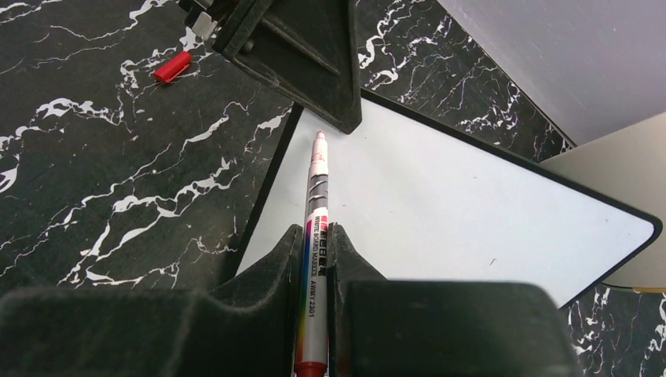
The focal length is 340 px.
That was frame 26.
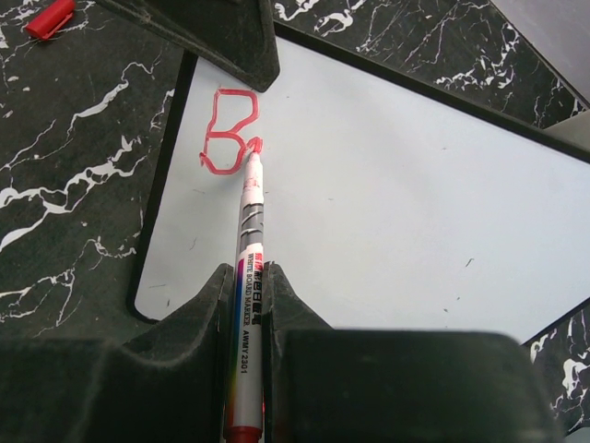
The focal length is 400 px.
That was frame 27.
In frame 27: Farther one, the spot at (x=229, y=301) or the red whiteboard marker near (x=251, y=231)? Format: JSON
{"answer": "red whiteboard marker near (x=251, y=231)"}
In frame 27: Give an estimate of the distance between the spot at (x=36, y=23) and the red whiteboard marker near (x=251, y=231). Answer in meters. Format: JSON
{"answer_m": 0.272}
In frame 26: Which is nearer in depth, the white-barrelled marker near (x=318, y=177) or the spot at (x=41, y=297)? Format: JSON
{"answer": "spot at (x=41, y=297)"}
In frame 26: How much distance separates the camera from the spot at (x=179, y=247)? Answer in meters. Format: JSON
{"answer_m": 0.308}
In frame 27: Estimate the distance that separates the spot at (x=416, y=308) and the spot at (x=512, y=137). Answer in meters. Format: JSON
{"answer_m": 0.128}
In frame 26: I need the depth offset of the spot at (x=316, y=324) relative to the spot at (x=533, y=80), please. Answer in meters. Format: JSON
{"answer_m": -0.435}
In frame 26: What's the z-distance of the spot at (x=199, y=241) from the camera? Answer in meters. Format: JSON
{"answer_m": 0.316}
